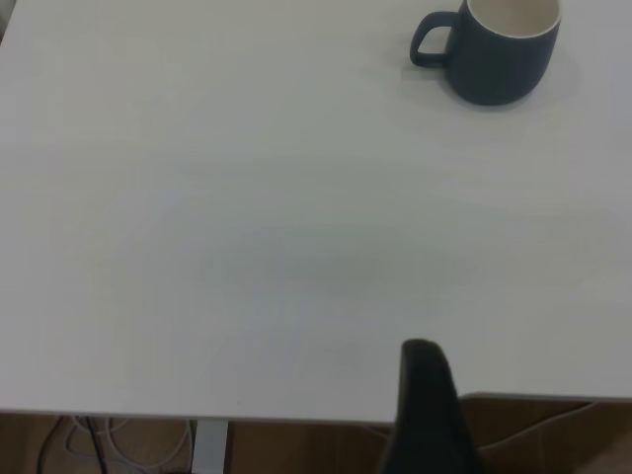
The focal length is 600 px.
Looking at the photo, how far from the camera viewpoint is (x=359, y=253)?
19.67 inches

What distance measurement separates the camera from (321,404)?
0.447 metres

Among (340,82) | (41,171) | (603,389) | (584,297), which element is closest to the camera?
(603,389)

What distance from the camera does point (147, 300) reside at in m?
0.480

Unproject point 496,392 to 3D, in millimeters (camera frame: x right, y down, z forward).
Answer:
(129, 111, 454)

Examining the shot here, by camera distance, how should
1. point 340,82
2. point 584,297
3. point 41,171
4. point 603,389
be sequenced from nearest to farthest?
point 603,389 < point 584,297 < point 41,171 < point 340,82

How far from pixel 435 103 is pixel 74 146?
0.330m

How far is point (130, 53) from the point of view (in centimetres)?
59.0

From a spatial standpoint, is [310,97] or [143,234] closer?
[143,234]

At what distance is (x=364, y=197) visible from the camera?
0.523 meters

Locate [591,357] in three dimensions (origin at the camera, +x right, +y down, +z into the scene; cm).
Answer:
(20.3, 8.6, 46.3)

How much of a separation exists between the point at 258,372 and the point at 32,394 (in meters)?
0.165

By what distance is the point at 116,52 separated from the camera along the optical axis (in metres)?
0.591

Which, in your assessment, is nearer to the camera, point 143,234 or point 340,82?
point 143,234

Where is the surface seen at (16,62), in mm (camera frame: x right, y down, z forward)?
(-293, -174, 585)

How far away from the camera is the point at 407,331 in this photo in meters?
0.471

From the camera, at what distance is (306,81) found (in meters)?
0.577

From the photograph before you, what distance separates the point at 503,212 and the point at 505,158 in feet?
0.183

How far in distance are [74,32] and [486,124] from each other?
409 millimetres

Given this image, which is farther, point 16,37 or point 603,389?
point 16,37

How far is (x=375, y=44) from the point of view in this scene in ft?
1.959

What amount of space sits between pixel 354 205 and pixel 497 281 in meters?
0.134

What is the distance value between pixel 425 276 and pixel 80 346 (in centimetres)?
27.4
